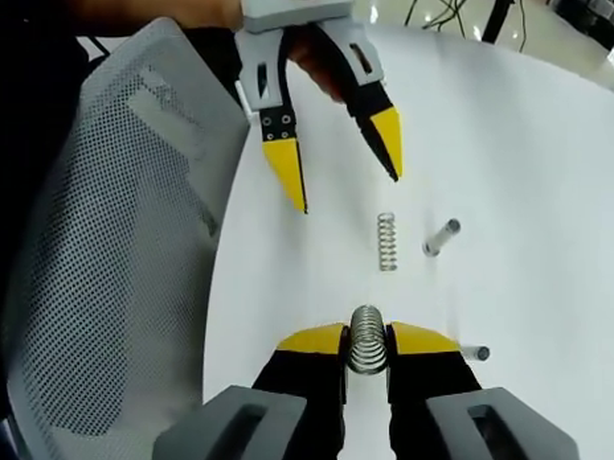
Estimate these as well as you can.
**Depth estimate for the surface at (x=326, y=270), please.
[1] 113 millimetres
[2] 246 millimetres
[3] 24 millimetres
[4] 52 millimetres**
[2]

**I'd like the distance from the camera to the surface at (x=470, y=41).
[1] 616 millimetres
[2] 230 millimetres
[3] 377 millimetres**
[3]

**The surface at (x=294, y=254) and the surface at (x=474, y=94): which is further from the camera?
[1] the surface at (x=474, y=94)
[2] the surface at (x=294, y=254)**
[1]

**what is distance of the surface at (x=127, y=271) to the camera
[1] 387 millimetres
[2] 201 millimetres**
[2]

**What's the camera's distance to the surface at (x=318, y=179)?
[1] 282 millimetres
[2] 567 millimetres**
[1]

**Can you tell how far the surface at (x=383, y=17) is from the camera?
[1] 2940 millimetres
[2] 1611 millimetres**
[2]

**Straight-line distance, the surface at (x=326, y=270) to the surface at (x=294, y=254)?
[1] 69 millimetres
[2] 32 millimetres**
[2]

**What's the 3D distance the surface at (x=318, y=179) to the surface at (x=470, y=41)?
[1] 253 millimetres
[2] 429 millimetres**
[2]

